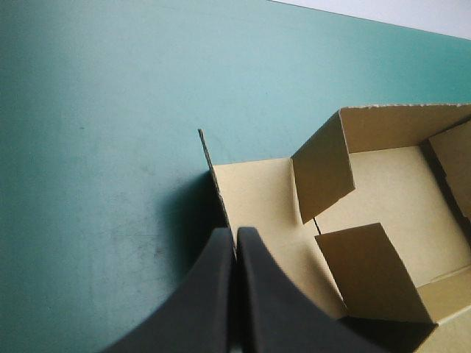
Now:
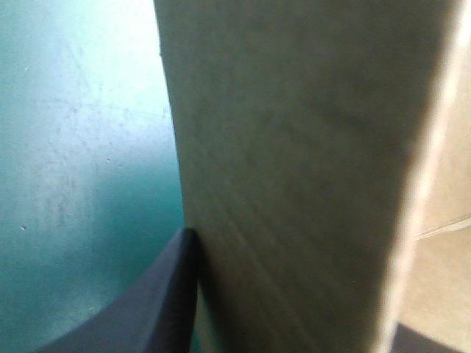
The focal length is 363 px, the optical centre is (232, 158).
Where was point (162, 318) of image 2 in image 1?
on the gripper
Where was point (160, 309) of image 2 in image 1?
on the gripper
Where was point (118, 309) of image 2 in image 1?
on the gripper
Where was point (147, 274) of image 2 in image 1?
on the gripper
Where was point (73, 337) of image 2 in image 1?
on the gripper
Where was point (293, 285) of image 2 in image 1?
on the gripper
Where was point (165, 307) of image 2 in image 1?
on the gripper
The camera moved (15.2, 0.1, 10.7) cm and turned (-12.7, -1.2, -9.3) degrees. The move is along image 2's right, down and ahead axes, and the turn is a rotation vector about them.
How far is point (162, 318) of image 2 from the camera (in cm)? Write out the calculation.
Same point in image 1: it moves with the camera, so can't triangulate
Depth ≈ 6.9 cm
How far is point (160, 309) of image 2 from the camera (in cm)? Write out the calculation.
Same point in image 1: it moves with the camera, so can't triangulate
Depth ≈ 7.2 cm
